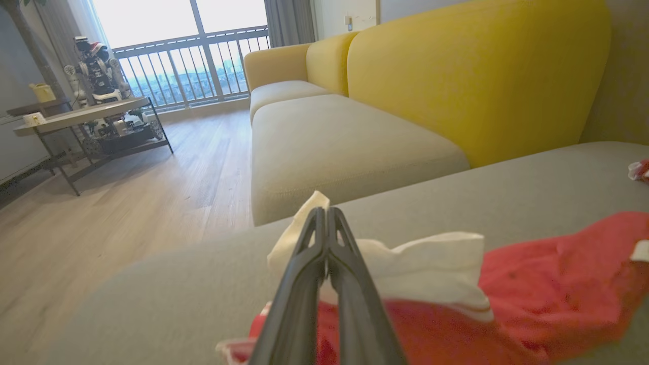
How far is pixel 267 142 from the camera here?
32.66 inches

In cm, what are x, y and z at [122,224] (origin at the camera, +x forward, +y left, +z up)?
(116.7, 97.2, -14.7)

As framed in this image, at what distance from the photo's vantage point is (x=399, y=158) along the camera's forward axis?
611mm

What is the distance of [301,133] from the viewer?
0.830 meters

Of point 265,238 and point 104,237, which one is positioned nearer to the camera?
point 265,238

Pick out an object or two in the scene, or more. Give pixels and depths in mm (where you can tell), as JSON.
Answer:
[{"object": "side table", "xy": [75, 113]}, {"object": "wood floor", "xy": [152, 177], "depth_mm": 1641}]

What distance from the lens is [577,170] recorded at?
403 millimetres

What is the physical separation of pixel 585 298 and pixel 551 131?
0.625 m

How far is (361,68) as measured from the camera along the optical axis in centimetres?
127.1

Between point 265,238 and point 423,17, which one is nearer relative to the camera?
point 265,238

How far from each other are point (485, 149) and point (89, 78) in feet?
9.551

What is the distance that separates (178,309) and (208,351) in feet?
0.244

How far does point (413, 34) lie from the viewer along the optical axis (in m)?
0.840

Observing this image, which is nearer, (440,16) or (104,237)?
(440,16)

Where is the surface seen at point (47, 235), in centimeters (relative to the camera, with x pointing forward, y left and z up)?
(115.0, 136.7, -20.8)

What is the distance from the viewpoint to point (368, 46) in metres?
1.174

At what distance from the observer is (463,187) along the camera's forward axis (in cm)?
40.0

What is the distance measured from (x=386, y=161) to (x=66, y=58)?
404.0 cm
